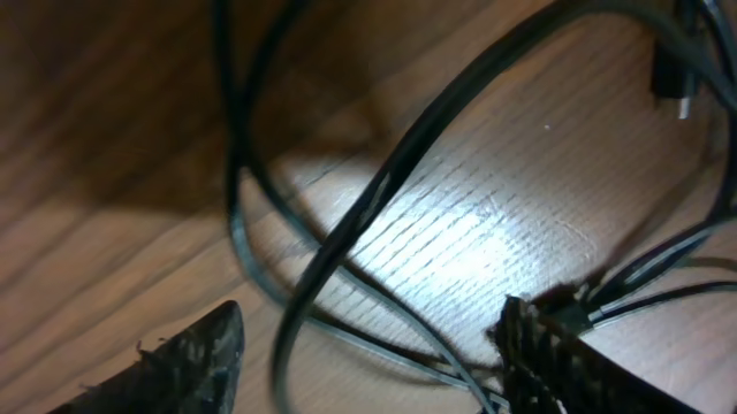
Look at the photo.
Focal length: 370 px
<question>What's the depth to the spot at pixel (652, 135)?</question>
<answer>Estimated at 139 millimetres.</answer>
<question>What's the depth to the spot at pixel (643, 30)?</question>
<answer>Estimated at 124 millimetres.</answer>
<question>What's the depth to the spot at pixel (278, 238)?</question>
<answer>Estimated at 133 millimetres.</answer>
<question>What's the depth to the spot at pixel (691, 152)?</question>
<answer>Estimated at 144 millimetres.</answer>
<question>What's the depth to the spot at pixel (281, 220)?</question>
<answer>Estimated at 131 millimetres.</answer>
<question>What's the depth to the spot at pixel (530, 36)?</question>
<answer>Estimated at 119 millimetres.</answer>
